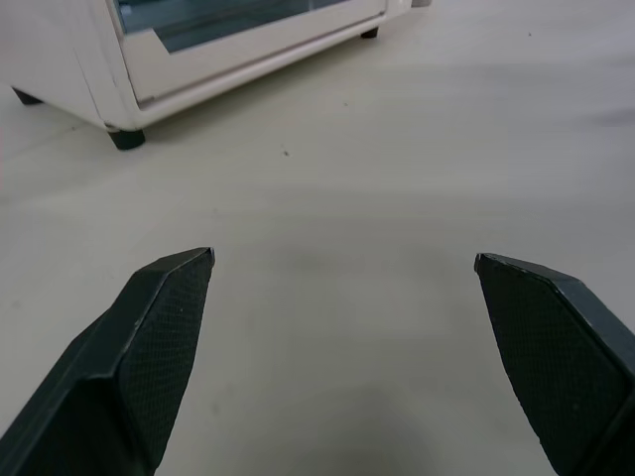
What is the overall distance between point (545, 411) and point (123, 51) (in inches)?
8.98

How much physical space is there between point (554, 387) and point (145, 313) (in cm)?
7.2

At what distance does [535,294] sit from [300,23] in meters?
0.269

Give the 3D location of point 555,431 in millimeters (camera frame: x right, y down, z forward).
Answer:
(42, 34, 68)

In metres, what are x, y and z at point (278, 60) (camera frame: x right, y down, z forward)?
(-0.028, -0.126, 0.274)

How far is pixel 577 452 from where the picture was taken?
0.063 metres

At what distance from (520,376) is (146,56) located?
0.223 meters

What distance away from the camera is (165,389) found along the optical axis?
6.9 centimetres

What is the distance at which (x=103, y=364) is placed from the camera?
57 millimetres

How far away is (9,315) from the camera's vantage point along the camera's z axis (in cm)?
14.6

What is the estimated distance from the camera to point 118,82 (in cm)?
20.2

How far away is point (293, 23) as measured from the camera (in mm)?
276

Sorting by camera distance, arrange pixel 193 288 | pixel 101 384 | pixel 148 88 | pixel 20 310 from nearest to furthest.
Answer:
pixel 101 384 → pixel 193 288 → pixel 20 310 → pixel 148 88

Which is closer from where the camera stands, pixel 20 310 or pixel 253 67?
pixel 20 310

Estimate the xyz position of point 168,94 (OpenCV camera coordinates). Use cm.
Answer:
(-8.7, -8.5, 22.8)

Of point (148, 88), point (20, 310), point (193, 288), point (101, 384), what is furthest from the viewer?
point (148, 88)

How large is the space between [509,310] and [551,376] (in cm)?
1.8

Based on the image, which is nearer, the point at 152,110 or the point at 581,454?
the point at 581,454

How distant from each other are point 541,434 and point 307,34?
29.1 centimetres

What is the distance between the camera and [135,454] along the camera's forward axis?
0.208 feet

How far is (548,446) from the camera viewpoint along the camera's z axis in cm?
7.0

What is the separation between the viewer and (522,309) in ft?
0.263

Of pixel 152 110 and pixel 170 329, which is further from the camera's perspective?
pixel 152 110
